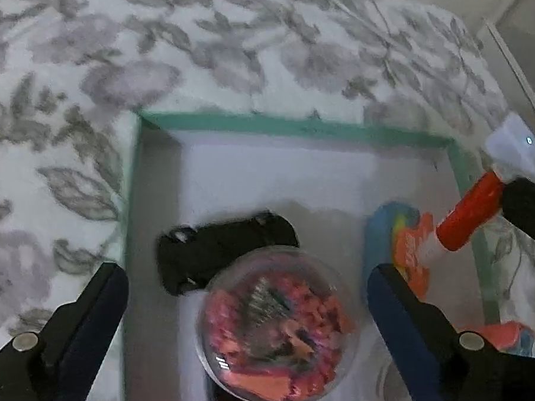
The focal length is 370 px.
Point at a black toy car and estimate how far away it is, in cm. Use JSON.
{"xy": [224, 251], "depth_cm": 18.0}
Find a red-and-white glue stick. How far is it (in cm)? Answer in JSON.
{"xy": [469, 215], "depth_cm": 14.0}
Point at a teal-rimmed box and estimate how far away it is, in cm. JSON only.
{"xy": [295, 123], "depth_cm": 22.6}
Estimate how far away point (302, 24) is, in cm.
31.5
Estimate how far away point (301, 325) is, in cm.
14.4
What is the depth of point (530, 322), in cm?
22.0
